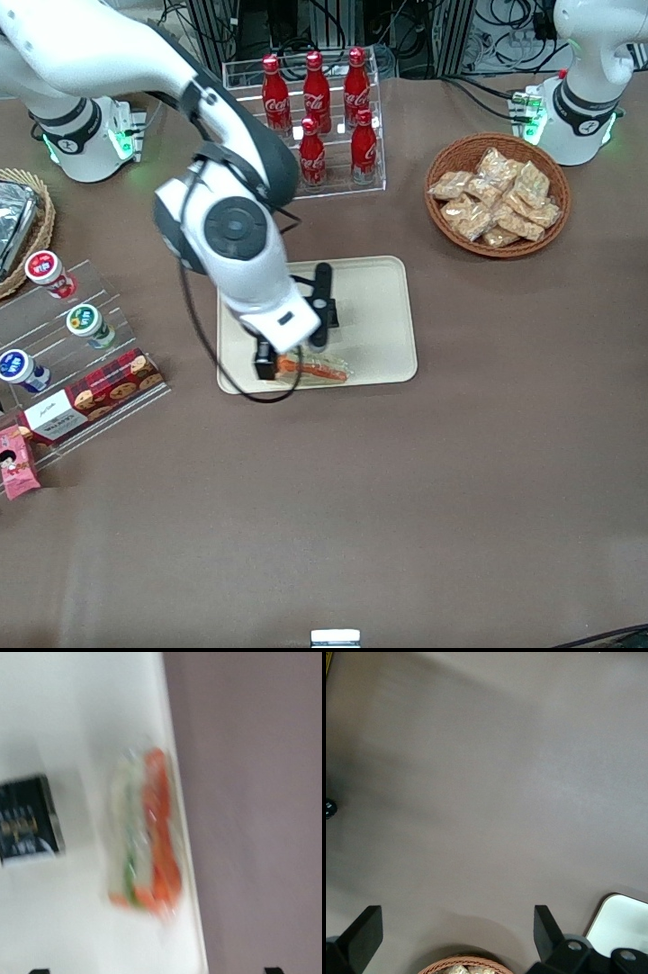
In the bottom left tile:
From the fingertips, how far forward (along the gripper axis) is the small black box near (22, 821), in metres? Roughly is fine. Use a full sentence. Measured along the approach axis, the fingertips are short of the small black box near (22, 821) by 0.17 metres.
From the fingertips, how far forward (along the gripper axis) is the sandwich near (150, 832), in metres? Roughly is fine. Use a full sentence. Measured along the approach axis, the fingertips are short of the sandwich near (150, 832) by 0.16 metres.
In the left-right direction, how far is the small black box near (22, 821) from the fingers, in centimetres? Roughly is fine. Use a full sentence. Centering the tool tip on the small black box near (22, 821) calls for a sideways translation of 13 centimetres left.
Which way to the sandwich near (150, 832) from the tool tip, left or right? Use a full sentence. To center on the sandwich near (150, 832), the arm must translate left.
